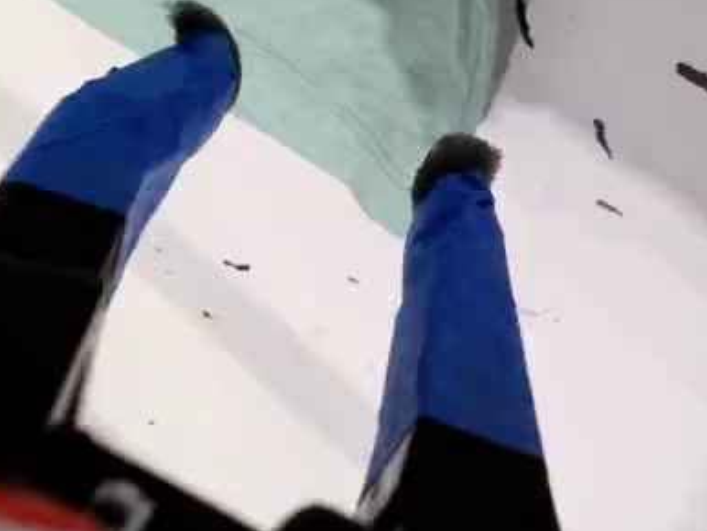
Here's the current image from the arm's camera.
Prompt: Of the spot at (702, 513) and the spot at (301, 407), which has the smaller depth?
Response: The spot at (702, 513)

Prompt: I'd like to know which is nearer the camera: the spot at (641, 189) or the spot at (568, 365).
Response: The spot at (641, 189)

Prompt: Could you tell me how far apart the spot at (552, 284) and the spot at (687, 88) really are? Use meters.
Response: Approximately 0.069 metres

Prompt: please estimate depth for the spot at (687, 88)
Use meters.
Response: Approximately 0.184 metres

